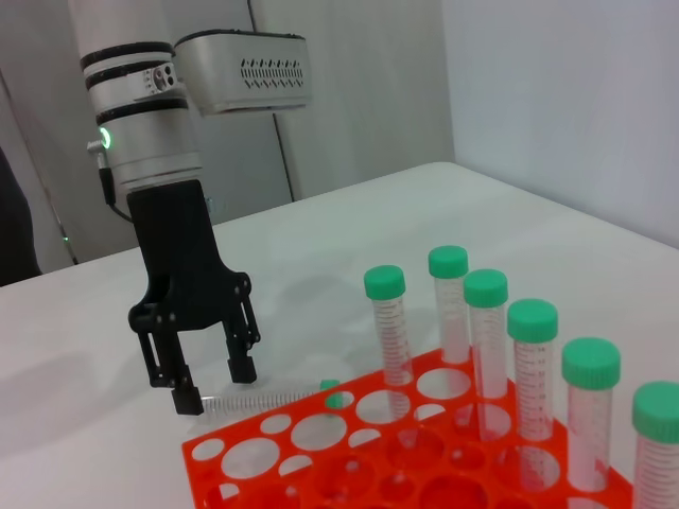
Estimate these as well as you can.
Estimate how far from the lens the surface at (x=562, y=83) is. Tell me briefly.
About 64.4 cm.
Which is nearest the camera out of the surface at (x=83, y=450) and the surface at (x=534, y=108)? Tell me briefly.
Looks like the surface at (x=83, y=450).
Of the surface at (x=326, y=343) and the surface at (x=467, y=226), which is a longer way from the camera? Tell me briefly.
the surface at (x=467, y=226)
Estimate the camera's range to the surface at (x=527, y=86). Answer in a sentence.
It's roughly 69.5 cm from the lens.
